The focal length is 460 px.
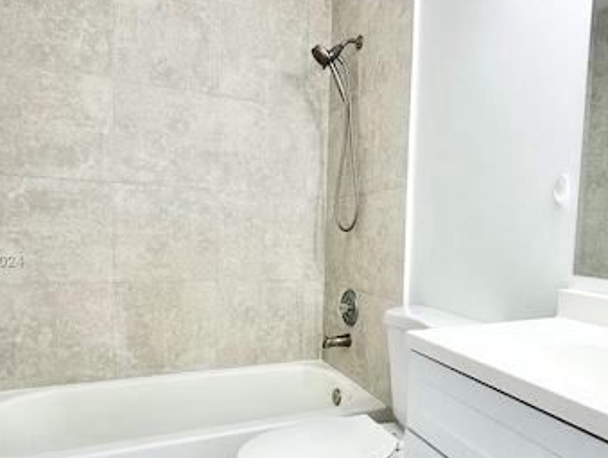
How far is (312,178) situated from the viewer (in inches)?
92.6

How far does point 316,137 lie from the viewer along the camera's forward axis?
2361 millimetres

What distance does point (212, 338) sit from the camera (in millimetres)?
2214

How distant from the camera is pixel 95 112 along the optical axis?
206 cm

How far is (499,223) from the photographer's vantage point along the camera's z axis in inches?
50.0

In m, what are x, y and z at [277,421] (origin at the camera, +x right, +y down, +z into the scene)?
(-0.08, 0.72, 1.68)

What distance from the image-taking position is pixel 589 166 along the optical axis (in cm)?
101

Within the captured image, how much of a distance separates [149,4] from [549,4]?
64.3 inches

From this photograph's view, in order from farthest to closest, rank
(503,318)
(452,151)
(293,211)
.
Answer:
(293,211), (452,151), (503,318)

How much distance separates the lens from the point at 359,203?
6.66 ft

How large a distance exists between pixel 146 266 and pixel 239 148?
68 centimetres

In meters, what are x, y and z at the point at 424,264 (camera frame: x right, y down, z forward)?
(0.45, 0.14, 1.61)

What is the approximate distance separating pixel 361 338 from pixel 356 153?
0.83 meters

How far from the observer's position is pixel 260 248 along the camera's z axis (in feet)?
7.51

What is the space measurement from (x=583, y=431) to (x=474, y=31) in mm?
1257

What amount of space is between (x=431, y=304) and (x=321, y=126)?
3.85 ft

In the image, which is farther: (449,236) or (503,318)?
(449,236)

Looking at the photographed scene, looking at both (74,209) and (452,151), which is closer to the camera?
(452,151)

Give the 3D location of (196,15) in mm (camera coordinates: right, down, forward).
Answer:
(-440, -924, 2172)

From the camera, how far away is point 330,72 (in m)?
2.27

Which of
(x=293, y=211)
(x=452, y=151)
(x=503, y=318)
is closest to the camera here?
(x=503, y=318)

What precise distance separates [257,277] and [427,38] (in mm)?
1307

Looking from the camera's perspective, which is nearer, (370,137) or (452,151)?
(452,151)
